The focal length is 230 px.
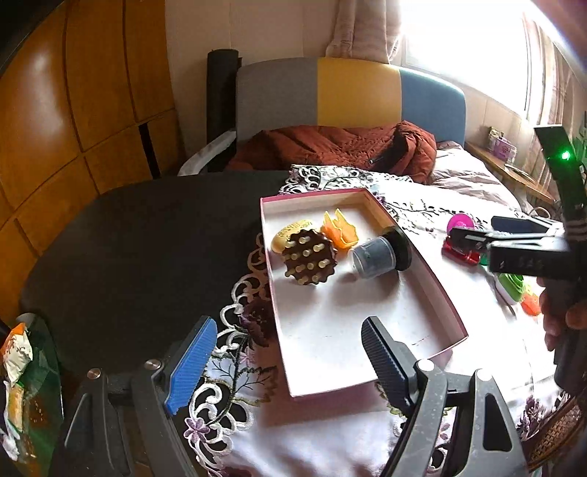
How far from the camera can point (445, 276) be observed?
0.881 feet

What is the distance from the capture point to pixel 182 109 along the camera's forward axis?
3.624 ft

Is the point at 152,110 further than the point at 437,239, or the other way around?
the point at 152,110

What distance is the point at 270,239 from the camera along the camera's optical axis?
1.078ft

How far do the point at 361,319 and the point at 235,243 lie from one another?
0.701 feet

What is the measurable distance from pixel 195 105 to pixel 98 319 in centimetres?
137.9

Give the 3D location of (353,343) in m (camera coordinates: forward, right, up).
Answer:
(0.212, 0.066, -0.088)

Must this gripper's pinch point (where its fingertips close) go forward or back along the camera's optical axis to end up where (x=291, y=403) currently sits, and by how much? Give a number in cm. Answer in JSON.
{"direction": "forward", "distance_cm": 4.2}

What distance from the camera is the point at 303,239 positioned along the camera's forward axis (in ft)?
0.81

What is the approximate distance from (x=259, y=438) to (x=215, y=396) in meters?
0.06

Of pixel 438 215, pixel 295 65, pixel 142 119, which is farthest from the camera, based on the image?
pixel 142 119

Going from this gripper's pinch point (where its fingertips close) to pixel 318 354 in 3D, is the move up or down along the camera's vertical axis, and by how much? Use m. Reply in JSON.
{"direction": "down", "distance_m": 0.062}

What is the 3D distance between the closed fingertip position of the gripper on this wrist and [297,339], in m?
0.10

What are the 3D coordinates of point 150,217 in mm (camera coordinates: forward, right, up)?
(413, -295, 82)

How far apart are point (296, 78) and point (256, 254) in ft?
2.98

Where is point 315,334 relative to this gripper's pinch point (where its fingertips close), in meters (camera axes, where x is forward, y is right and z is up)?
(0.092, 0.028, -0.046)

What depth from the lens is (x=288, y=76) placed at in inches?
30.36

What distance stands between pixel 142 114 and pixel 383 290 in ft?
4.29

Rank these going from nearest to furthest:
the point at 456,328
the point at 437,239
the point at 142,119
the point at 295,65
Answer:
the point at 456,328 < the point at 437,239 < the point at 295,65 < the point at 142,119

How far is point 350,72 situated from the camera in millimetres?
717

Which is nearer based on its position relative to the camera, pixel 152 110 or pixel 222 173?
pixel 222 173

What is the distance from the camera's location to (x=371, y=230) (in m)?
0.34

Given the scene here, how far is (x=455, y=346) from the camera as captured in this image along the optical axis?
191 mm

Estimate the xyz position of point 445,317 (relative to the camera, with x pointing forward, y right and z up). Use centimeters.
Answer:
(20.5, 17.9, -7.0)

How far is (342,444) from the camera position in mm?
140

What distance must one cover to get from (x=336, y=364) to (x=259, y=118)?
1.02m

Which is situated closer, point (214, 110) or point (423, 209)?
point (423, 209)
